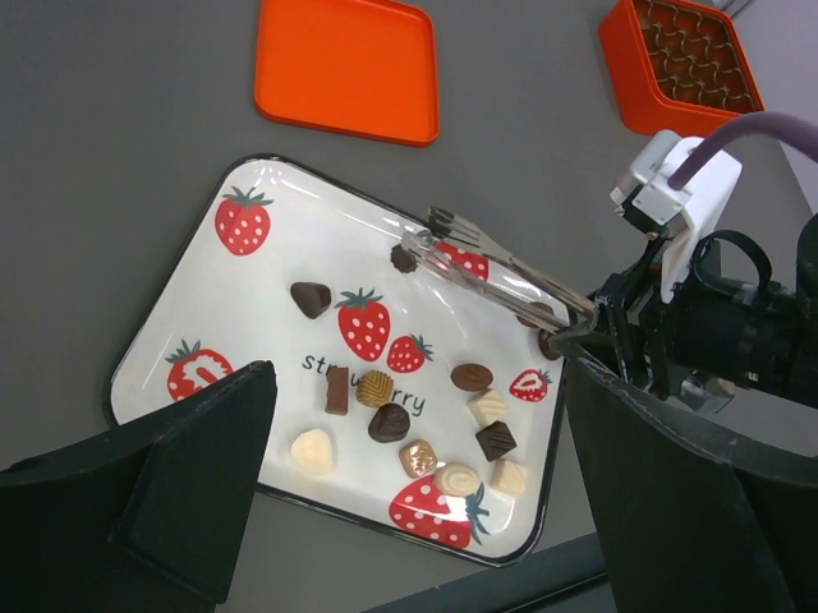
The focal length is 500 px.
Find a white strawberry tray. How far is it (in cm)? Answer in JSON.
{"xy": [225, 313], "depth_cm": 39.5}
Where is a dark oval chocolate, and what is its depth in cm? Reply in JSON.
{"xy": [473, 377], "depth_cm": 43.7}
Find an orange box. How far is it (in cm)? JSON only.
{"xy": [683, 79], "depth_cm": 62.9}
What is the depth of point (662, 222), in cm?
23.8
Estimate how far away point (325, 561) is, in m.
0.366
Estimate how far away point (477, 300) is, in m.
0.473
